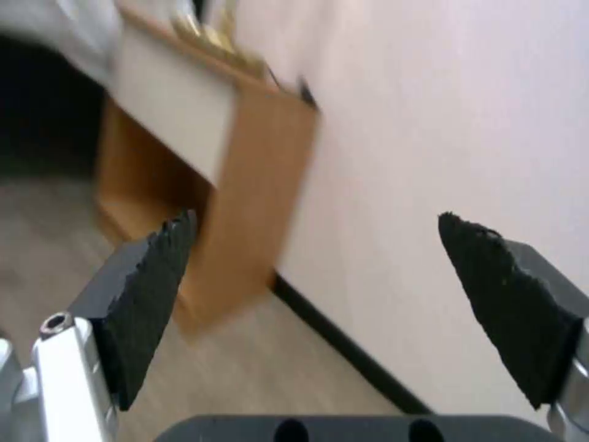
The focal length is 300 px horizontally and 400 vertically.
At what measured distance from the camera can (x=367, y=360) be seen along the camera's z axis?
0.820m

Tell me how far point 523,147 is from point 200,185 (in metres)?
0.899

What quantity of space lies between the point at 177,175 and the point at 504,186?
0.885 m

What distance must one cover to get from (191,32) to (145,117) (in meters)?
0.178

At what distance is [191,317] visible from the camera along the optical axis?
653mm

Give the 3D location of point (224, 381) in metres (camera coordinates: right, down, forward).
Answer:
(-0.147, 0.249, 0.625)

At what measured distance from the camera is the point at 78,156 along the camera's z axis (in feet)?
3.492

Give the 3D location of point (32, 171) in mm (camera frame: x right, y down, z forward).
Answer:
(-777, -115, 886)

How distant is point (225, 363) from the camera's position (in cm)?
66.3

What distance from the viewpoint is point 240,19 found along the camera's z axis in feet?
3.211

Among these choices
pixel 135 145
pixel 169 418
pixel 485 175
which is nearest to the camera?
pixel 169 418

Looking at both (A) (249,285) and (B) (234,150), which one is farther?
(A) (249,285)

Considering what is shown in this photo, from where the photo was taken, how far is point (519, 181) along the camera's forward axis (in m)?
0.623

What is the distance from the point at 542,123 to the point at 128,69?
2.972 feet

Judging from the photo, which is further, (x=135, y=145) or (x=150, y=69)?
(x=135, y=145)

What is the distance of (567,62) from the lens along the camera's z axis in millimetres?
573

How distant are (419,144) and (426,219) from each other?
0.448 ft

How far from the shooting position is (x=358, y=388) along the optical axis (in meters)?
0.775

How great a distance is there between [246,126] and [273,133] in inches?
3.64

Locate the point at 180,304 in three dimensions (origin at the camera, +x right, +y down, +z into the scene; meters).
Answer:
(-0.253, 0.137, 0.666)

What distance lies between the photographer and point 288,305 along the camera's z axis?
0.929 m

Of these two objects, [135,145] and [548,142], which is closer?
[548,142]

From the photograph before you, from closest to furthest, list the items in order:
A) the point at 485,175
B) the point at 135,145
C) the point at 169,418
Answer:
the point at 169,418, the point at 485,175, the point at 135,145
